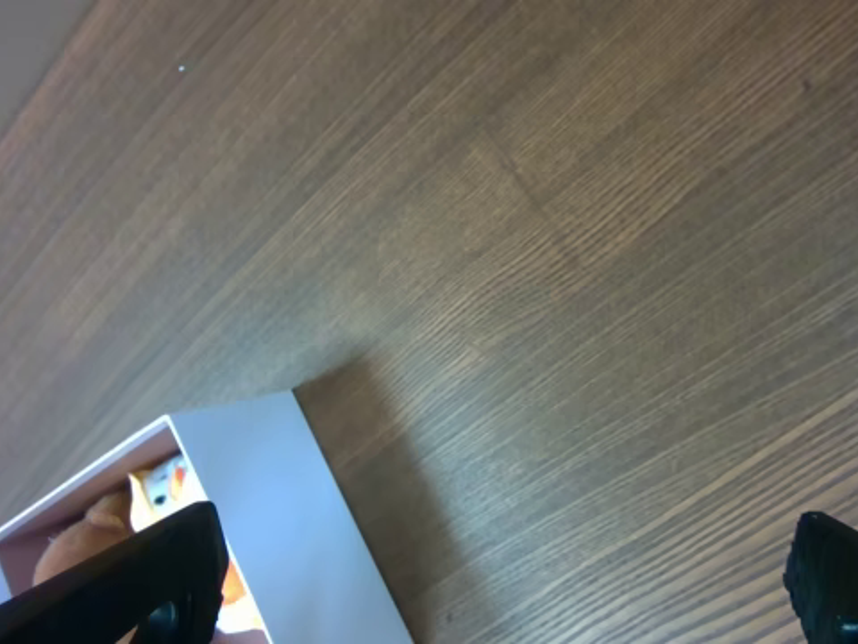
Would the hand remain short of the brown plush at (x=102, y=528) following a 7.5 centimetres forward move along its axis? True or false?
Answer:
True
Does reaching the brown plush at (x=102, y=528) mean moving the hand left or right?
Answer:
Left
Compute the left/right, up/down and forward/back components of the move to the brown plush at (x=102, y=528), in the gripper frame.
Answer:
Left: 25.0 centimetres, down: 18.6 centimetres and forward: 18.8 centimetres
